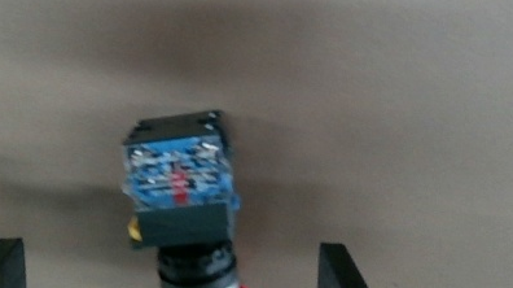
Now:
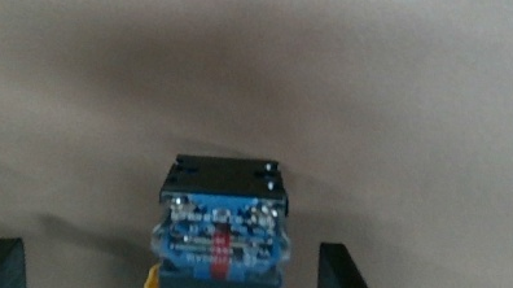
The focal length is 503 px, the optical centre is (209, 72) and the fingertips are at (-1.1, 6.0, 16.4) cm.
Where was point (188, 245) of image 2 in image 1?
[152, 184]
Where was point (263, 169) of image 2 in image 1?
[207, 117]
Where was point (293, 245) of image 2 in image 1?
[235, 170]
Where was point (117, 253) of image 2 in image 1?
[109, 210]
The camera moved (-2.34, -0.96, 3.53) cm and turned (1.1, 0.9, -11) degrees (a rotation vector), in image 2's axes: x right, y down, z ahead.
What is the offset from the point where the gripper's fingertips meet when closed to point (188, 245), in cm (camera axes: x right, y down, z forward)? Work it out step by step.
In image 1: (152, 184)
Lens distortion: small
With the camera's turn undone = (152, 184) rotated by (-1.1, -0.9, 11) degrees = (122, 181)
Disparity in x = 122 - 188 = -66 px
Pixels from centre = 122 - 209 = -87 px
Depth = (focal length * move right - pixels from centre * move ahead) / disparity = (503 * (-2.34) - (-87) * 3.53) / (-66) = (-1177.02 - (-307.11)) / (-66) = -869.91 / (-66) = 13.2 cm
Right of the camera = (x - centre x) * depth / focal length = (188 - 209) * 13.2 / 503 = -0.6 cm
Down from the camera = (y - centre y) * depth / focal length = (245 - 72) * 13.2 / 503 = 4.5 cm
Offset = (right, down, depth) - fingertips = (-0.6, 4.5, 13.2) - (-1.1, 6.0, 16.4) = (0.5, -1.5, -3.2) cm
Would closing now pinch that exact spot? maybe
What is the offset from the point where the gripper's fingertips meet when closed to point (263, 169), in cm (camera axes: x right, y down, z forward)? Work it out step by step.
In image 1: (207, 117)
Lens distortion: small
With the camera's turn undone = (207, 117) rotated by (-1.1, -0.9, 11) degrees = (190, 125)
Disparity in x = 190 - 263 = -73 px
Pixels from centre = 190 - 209 = -19 px
Depth = (focal length * move right - pixels from centre * move ahead) / disparity = (503 * (-2.34) - (-19) * 3.53) / (-73) = (-1177.02 - (-67.07)) / (-73) = -1109.95 / (-73) = 15.2 cm
Right of the camera = (x - centre x) * depth / focal length = (263 - 209) * 15.2 / 503 = 1.6 cm
Down from the camera = (y - centre y) * depth / focal length = (169 - 72) * 15.2 / 503 = 2.9 cm
Offset = (right, down, depth) - fingertips = (1.6, 2.9, 15.2) - (-1.1, 6.0, 16.4) = (2.7, -3.1, -1.2) cm
Would closing now pinch that exact spot? no
